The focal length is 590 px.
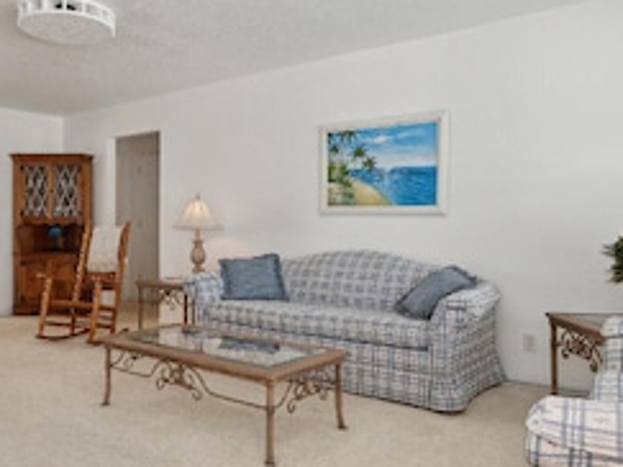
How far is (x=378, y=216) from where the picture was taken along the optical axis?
461 cm

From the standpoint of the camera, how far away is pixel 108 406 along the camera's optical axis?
319 cm

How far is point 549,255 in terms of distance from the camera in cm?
398

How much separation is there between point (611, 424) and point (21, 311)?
6.36m

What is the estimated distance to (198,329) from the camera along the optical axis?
3.57 metres

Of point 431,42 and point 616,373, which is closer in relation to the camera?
point 616,373

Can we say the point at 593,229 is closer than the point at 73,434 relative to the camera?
No

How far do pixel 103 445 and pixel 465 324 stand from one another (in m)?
2.03

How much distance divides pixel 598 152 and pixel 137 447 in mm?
3125

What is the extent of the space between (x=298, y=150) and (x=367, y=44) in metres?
0.99

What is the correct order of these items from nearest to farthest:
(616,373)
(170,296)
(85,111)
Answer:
(616,373)
(170,296)
(85,111)

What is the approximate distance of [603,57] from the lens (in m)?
3.81

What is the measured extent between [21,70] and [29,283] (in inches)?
102

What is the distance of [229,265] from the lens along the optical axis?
15.1ft

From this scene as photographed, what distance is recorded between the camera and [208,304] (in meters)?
4.36

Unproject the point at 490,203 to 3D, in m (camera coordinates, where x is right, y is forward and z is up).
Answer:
(1.14, 4.17, 0.19)

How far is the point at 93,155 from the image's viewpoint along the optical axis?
6.46 m

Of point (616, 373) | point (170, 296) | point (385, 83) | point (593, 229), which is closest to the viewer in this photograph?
point (616, 373)

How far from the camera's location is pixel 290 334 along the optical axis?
13.1ft

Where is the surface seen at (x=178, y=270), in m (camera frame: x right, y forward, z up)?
(-1.40, 5.85, -0.38)

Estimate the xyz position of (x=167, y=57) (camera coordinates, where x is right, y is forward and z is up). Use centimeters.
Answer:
(-117, 456, 137)

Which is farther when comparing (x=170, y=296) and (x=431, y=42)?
(x=170, y=296)

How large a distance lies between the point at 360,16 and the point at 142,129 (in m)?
3.01
